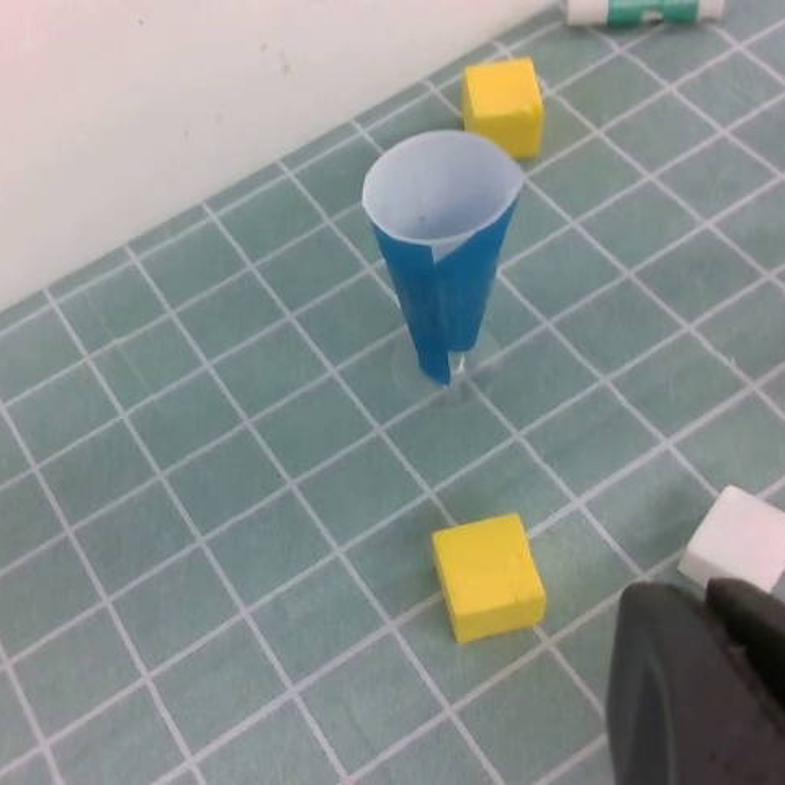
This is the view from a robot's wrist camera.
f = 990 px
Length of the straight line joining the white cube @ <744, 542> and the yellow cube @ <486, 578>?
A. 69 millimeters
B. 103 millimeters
B
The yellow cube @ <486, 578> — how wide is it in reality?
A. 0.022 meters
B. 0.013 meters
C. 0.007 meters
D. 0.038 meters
D
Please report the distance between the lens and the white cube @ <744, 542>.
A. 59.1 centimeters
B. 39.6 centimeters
B
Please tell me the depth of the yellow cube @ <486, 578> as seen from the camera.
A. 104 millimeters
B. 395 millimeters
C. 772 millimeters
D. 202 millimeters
B
